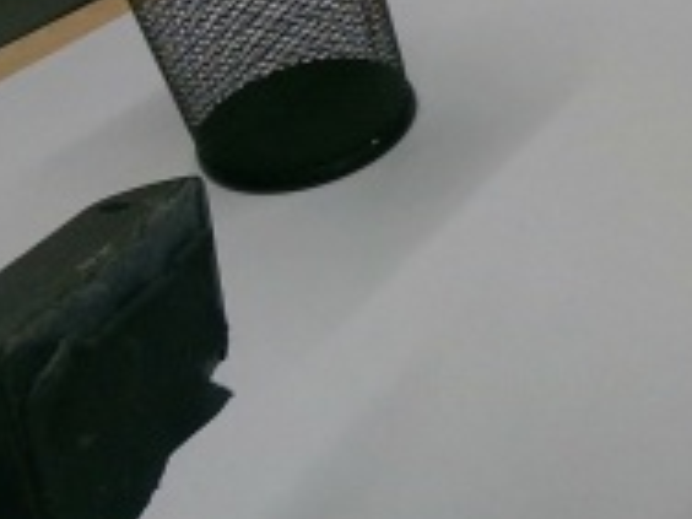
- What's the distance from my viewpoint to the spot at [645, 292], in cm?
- The camera is 19.8 cm from the spot at [645, 292].
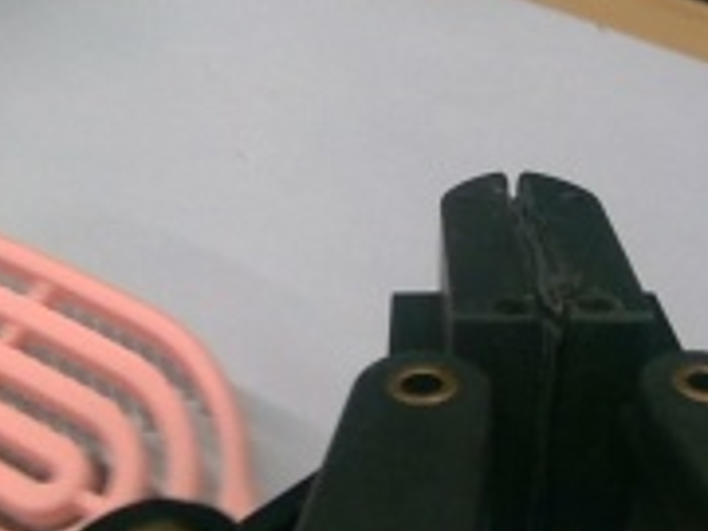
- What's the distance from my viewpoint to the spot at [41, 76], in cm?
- The camera is 30.2 cm from the spot at [41, 76].
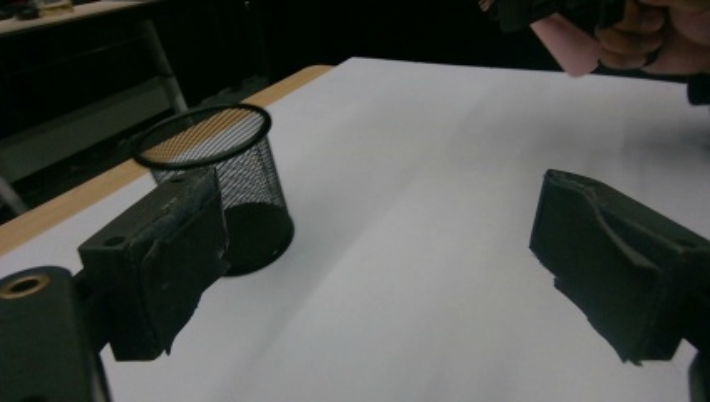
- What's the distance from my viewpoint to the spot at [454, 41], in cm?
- The camera is 116.6 cm from the spot at [454, 41].
